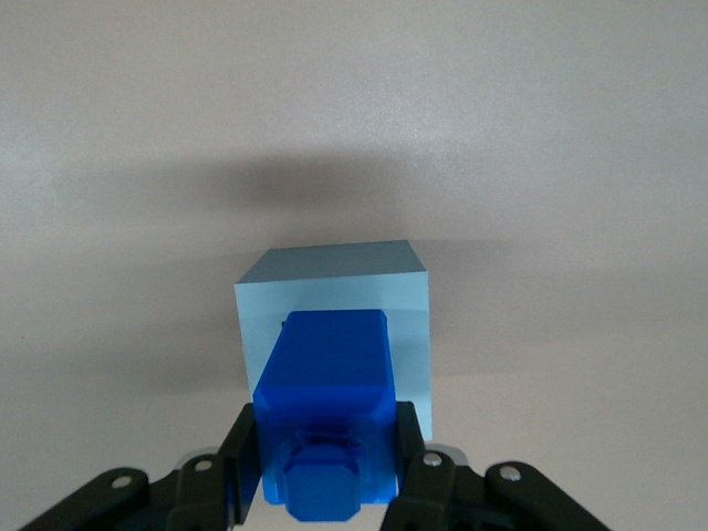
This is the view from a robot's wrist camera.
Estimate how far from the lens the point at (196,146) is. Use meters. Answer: 0.256 meters
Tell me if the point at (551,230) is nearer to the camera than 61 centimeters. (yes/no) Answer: yes
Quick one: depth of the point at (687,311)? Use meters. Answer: 0.284 meters
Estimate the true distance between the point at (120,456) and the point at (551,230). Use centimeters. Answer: 34.1 centimeters
